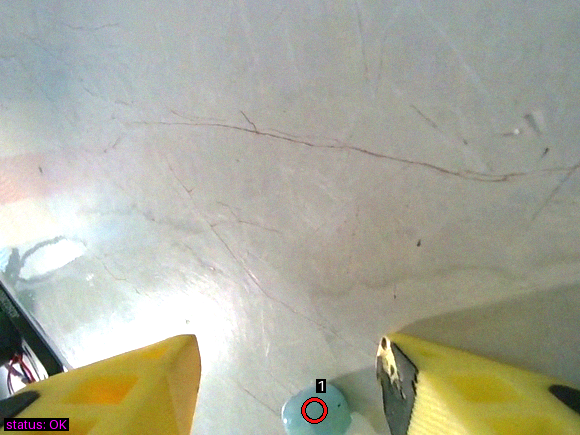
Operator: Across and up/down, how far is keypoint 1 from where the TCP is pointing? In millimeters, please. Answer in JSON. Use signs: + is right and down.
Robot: {"right_mm": 7, "down_mm": 22}
